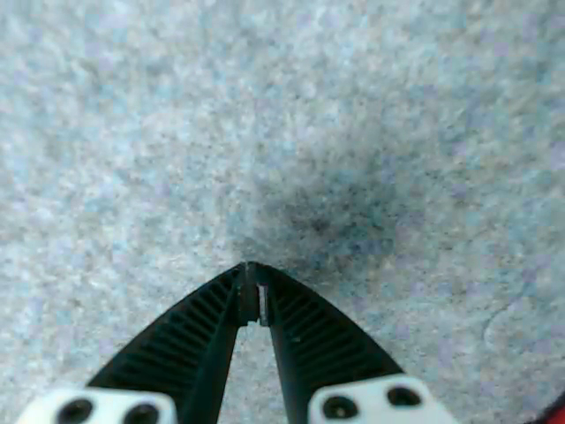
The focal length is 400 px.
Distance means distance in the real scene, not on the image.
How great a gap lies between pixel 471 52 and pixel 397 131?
0.022 metres

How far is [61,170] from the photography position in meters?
0.100

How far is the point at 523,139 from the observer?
0.097 m

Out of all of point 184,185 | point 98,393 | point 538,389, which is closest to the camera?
point 98,393

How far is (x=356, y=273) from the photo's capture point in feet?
0.380

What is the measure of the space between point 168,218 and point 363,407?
6.5 centimetres

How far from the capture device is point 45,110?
0.304ft

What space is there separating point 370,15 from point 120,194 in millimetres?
72

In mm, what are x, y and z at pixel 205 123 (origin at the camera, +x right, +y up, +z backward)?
(-16, 20, -94)

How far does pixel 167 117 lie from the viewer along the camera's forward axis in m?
0.093

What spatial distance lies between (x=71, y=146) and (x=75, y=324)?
61mm

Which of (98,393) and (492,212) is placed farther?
(492,212)

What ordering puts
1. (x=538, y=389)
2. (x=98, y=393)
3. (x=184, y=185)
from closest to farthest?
(x=98, y=393) < (x=184, y=185) < (x=538, y=389)

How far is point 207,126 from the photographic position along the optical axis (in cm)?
9.5

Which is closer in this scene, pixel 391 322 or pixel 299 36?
pixel 299 36

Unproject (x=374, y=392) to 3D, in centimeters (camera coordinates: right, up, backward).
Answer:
(1.9, -3.5, -7.6)

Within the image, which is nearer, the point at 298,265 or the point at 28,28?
the point at 28,28

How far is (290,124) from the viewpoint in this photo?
9.5cm

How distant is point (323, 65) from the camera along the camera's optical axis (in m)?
0.088

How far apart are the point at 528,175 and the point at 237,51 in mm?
78

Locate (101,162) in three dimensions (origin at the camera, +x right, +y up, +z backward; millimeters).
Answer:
(-42, 11, -99)

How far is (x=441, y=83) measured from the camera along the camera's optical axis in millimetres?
91

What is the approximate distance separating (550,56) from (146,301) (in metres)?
0.121
